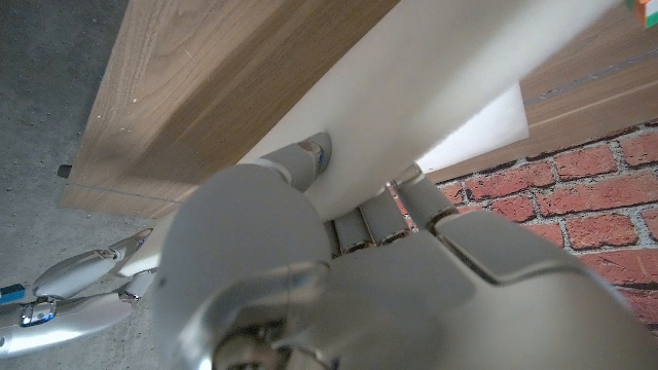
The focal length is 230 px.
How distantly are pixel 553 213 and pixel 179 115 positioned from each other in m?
0.783

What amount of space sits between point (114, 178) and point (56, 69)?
53.2 cm

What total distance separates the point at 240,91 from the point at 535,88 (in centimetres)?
44.1

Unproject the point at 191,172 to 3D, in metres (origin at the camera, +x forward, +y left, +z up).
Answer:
(0.517, 0.299, 0.039)

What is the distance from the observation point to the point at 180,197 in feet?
2.138

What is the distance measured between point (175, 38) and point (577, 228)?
78.6cm

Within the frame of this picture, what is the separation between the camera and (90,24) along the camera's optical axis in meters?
0.817

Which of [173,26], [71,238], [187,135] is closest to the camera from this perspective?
[173,26]

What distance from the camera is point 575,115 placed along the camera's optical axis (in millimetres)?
423

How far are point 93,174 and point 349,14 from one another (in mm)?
603

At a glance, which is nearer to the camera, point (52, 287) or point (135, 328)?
point (52, 287)

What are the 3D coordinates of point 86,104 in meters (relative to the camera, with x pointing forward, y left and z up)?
(0.754, 0.781, 0.263)

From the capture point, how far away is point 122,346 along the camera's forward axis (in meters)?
0.683

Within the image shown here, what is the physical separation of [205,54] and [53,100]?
823mm

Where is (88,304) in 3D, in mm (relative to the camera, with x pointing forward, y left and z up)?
(268, 275, -122)

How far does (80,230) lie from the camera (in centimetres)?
67.8

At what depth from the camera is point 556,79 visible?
0.335 meters

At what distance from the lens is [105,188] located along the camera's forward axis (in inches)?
22.12

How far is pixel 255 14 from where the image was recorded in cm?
22.6

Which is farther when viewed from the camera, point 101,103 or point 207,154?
point 207,154

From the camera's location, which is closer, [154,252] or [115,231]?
[154,252]

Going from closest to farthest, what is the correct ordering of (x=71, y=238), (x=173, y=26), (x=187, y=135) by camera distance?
(x=173, y=26), (x=187, y=135), (x=71, y=238)

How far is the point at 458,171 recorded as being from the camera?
0.627 meters
